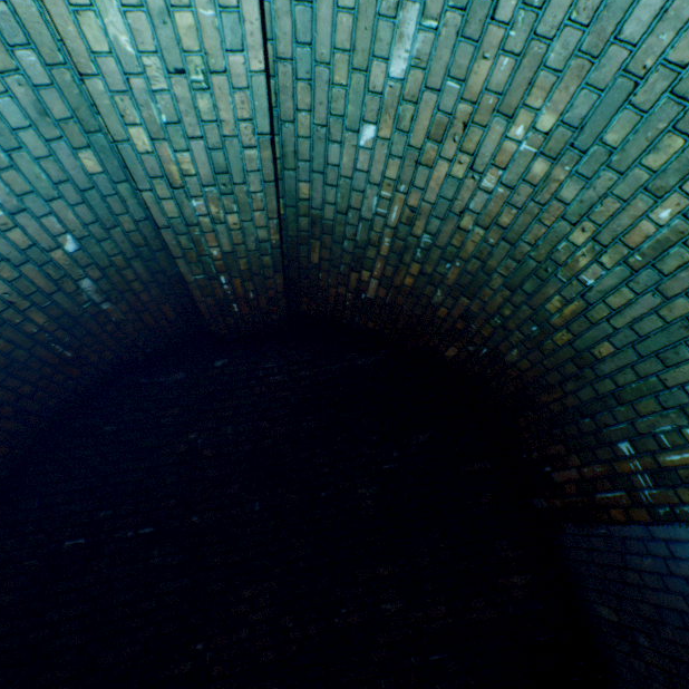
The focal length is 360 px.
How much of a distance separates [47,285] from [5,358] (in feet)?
2.03

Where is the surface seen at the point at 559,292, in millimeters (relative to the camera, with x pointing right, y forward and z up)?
(1301, 2181, 315)

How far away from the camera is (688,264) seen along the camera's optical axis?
1.59 meters

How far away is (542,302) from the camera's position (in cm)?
231

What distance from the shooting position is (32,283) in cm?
230

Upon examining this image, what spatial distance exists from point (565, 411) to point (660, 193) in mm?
1536

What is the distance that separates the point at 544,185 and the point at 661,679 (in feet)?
10.1

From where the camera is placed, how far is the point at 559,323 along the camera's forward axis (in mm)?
2298

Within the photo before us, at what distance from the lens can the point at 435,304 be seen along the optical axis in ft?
10.0

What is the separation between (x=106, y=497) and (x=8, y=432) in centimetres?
91

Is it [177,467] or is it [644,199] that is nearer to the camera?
[644,199]

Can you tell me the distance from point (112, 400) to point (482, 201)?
3.61 m

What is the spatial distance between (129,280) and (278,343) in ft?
5.27

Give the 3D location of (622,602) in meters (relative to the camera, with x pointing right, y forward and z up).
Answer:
(1.87, 2.45, -1.74)

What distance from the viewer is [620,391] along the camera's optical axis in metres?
2.12

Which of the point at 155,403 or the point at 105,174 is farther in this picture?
the point at 155,403

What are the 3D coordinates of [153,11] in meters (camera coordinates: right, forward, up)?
(-0.77, 1.41, 1.33)

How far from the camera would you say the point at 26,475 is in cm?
296

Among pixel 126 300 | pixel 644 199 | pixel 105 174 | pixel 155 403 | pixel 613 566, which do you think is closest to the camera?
pixel 644 199

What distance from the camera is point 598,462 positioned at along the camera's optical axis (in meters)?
2.41

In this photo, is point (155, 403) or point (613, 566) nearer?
point (613, 566)

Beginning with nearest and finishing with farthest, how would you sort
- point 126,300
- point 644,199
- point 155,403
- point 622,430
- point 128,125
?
point 644,199 < point 128,125 < point 622,430 < point 126,300 < point 155,403

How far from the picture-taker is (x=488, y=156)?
1.89 m
